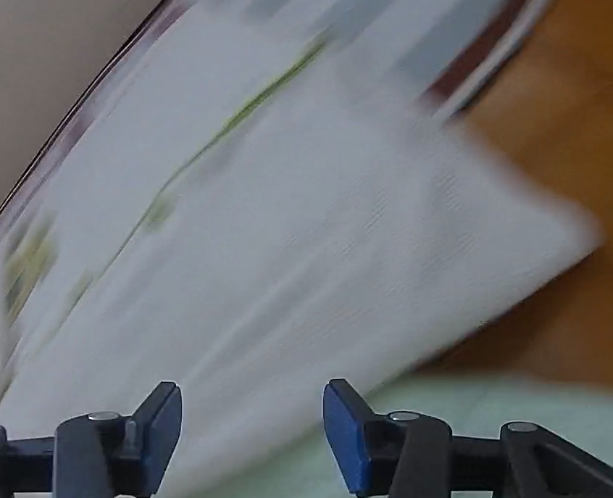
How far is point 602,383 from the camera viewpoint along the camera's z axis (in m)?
0.168

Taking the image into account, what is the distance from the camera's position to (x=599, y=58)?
233 mm

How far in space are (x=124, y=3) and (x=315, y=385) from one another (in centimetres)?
67.0

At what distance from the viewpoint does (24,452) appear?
0.082 meters

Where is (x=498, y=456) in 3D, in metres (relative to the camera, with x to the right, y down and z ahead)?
(0.036, 0.036, 0.087)

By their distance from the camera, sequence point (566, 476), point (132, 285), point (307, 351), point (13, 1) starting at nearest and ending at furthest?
point (566, 476) < point (307, 351) < point (132, 285) < point (13, 1)

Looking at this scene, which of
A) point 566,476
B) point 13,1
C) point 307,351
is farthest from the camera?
point 13,1

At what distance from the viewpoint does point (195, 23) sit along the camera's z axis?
538mm

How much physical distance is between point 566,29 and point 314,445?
0.251 metres

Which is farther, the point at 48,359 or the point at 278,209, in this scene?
the point at 48,359

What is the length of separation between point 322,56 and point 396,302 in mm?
207

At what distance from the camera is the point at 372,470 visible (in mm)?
95

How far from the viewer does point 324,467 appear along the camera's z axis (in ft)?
0.699

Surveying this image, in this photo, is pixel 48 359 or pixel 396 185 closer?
pixel 396 185

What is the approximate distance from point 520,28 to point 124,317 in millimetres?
316

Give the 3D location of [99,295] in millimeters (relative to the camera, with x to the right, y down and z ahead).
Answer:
(-159, 35, 390)

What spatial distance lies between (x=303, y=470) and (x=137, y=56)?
57.2cm

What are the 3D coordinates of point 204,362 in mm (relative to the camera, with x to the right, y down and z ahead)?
(-55, 62, 286)

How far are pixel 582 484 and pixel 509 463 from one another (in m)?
0.014

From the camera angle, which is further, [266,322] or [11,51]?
[11,51]

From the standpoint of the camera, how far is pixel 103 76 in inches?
27.33

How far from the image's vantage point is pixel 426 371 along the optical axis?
0.695 ft

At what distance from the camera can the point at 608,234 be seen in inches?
7.76
